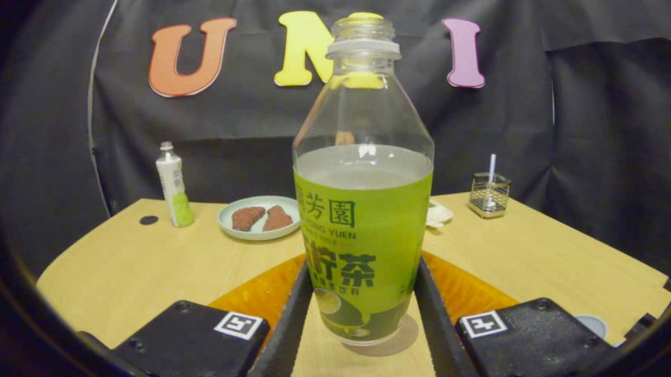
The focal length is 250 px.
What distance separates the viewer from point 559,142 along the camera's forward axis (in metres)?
0.707

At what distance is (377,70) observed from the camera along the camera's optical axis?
0.314ft

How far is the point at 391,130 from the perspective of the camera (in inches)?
3.70

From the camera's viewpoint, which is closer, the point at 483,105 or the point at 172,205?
the point at 172,205

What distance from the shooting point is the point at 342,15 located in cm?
57.7

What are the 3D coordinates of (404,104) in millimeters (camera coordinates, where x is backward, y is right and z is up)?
(-98, 29, 41)

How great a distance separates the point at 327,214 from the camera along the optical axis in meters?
0.097

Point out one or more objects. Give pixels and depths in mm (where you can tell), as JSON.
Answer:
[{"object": "orange mat", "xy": [257, 296], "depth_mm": 107}, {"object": "plate", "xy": [259, 218], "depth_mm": 547}, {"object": "bottle", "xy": [362, 199], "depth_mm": 92}, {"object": "wire holder", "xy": [489, 194]}, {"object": "wooden table", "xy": [117, 277]}]

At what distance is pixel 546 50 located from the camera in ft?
1.963

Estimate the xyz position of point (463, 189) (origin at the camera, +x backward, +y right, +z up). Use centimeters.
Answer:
(-78.4, 43.5, -1.3)

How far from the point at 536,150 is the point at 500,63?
0.429 metres

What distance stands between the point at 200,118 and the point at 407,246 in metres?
0.720

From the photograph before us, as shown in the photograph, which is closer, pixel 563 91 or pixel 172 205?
pixel 172 205

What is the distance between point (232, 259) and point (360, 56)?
42.0 cm

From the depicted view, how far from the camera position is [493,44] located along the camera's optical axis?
0.618 meters

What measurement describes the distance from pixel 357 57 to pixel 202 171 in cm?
71.3

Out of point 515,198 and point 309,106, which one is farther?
point 515,198

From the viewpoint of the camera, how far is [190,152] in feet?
2.144
